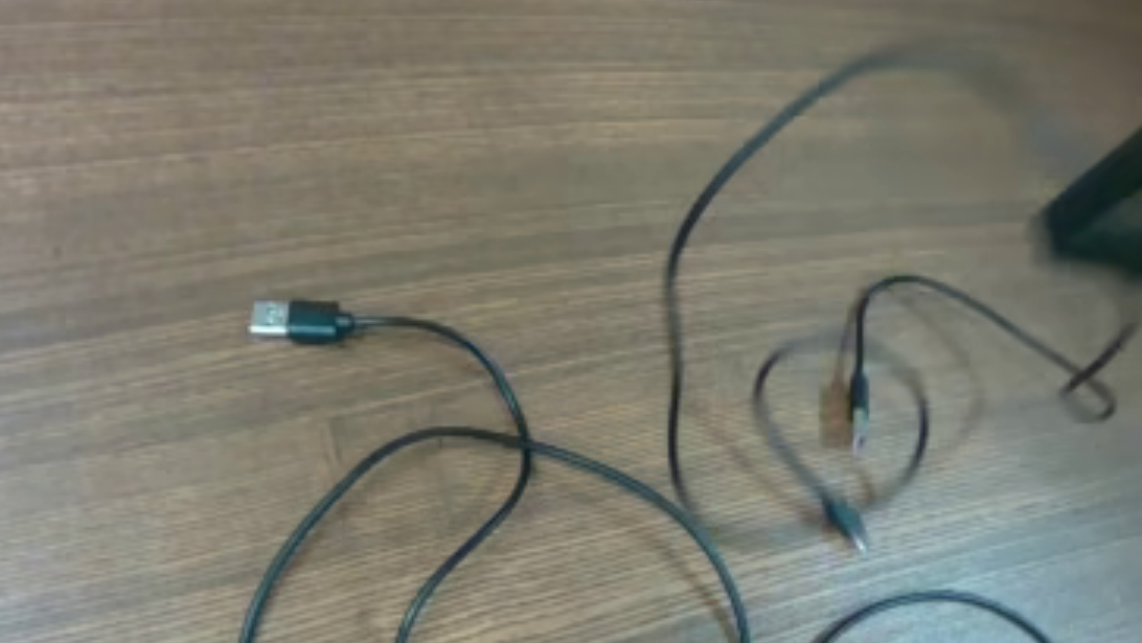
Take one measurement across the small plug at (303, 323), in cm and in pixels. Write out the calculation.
Actual size ~ 3.6 cm
Endpoints: (249, 323), (356, 323)
Apparent size = 356 - 249 = 107 px
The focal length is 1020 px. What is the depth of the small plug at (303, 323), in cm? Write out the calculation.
Depth = focal length * actual size / apparent size = 1020 * 3.6 / 107 = 34.3 cm
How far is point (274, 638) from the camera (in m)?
0.327
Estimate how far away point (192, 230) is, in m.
0.362
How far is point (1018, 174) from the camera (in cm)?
54.4
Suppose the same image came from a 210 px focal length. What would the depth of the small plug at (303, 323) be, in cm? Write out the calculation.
Depth = focal length * actual size / apparent size = 210 * 3.6 / 107 = 7.1 cm
